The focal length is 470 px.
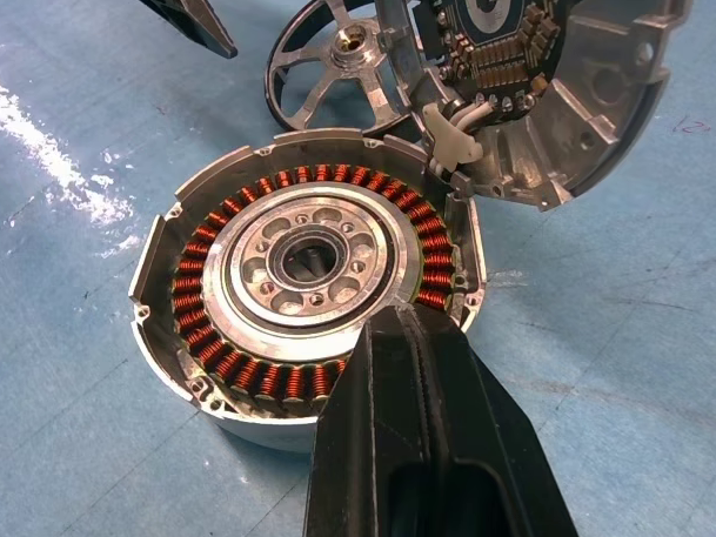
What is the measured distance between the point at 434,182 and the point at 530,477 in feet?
0.324

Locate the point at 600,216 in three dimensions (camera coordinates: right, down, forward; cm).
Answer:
(8.5, -1.8, 16.4)

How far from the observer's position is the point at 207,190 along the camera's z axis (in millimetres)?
148

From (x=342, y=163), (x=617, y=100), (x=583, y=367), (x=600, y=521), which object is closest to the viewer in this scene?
(x=617, y=100)

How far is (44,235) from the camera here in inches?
7.43

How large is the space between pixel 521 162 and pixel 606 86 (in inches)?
1.19

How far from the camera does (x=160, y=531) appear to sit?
0.122 m

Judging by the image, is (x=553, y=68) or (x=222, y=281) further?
(x=222, y=281)

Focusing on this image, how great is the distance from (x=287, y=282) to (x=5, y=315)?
0.390 ft

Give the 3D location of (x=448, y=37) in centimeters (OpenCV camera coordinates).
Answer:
(2.3, -6.0, 12.0)

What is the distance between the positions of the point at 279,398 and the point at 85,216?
135 millimetres

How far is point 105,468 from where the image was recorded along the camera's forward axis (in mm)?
132

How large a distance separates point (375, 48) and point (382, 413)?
16.1cm

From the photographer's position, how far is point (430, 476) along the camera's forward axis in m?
0.061

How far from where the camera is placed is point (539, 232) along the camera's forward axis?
16.2 cm

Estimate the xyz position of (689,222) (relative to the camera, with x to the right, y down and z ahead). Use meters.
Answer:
(0.113, -0.016, 0.159)

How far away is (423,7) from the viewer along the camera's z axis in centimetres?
12.2

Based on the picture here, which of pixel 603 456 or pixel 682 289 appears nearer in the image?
pixel 603 456

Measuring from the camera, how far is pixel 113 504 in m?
0.127

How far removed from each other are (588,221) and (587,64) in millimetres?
94

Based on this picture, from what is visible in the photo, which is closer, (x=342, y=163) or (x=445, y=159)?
(x=445, y=159)

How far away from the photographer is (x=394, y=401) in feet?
0.217

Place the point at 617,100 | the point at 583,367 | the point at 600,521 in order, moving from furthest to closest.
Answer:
the point at 583,367 > the point at 600,521 > the point at 617,100
